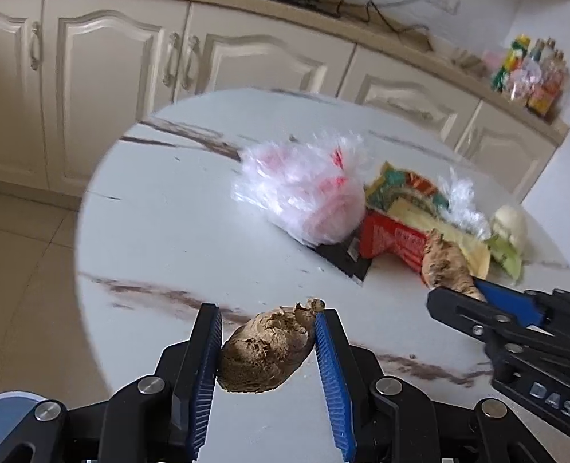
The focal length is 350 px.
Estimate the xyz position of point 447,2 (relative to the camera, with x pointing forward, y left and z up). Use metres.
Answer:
(1.180, -0.676, 0.926)

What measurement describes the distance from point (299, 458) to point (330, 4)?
1.288m

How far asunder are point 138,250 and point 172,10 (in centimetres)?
74.9

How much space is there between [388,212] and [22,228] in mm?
1141

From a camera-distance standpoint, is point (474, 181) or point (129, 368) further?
point (474, 181)

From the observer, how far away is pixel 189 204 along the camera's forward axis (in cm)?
30.8

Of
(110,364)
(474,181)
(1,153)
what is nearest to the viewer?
(110,364)

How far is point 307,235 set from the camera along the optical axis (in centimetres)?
30.2

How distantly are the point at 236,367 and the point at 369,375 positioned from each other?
0.042 metres

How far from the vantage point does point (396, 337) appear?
26.8 centimetres

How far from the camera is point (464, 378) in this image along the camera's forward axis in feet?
0.838

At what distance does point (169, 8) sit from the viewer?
73.8cm

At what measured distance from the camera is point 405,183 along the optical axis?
40.8 cm

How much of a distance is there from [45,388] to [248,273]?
76.2 cm

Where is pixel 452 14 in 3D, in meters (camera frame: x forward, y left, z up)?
(1.213, -0.705, 0.887)

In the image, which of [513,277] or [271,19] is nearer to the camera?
[513,277]

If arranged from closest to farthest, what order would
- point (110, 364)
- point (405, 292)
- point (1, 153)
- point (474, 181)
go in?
point (110, 364)
point (405, 292)
point (474, 181)
point (1, 153)

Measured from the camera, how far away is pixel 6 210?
100.5 cm

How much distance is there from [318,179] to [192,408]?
249 mm

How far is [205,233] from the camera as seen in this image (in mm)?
289

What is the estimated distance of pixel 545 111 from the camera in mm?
969

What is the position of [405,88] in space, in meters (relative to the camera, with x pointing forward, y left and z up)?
(0.905, -0.329, 0.383)

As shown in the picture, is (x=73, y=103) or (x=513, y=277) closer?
(x=513, y=277)
